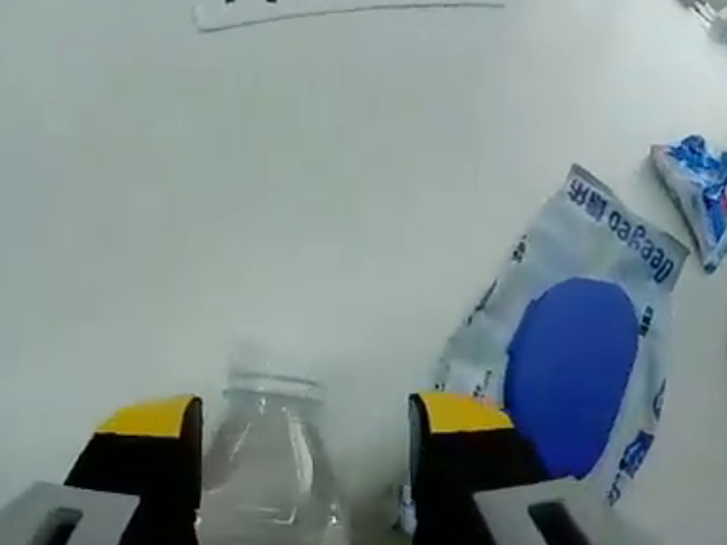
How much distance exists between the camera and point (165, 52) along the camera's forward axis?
0.218m

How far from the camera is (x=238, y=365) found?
15.6 cm

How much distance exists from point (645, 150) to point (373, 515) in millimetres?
331

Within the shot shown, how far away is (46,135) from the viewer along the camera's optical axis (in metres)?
0.178

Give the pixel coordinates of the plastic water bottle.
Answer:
(265, 542)

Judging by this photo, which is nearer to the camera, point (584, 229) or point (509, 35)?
point (584, 229)

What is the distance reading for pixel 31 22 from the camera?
0.215 meters

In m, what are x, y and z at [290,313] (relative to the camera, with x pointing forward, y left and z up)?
(0.169, 0.030, -0.018)

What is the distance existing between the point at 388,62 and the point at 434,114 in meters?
0.053

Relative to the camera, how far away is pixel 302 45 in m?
0.240

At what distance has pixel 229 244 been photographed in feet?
0.576

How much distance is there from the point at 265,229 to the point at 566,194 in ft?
0.542

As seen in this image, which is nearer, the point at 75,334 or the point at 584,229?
the point at 75,334

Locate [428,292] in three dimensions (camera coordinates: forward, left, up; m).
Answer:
(0.185, -0.030, -0.010)

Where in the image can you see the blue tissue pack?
(703, 190)

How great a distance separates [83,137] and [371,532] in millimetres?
248

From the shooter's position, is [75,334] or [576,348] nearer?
[75,334]

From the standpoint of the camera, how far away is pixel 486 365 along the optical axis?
16.1 centimetres

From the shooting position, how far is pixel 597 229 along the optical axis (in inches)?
8.06
